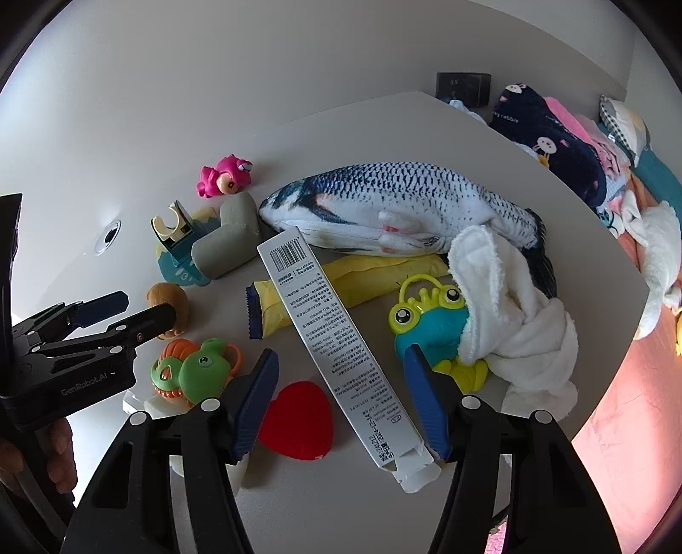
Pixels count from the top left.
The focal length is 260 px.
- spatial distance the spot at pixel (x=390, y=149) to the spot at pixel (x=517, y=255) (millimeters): 221
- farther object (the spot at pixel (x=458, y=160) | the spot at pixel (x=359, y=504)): spot at pixel (x=458, y=160)
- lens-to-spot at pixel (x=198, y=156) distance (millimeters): 318
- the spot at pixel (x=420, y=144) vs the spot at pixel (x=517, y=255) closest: spot at pixel (x=517, y=255)
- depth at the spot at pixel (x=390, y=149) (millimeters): 277
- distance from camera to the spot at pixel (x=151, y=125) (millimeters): 243
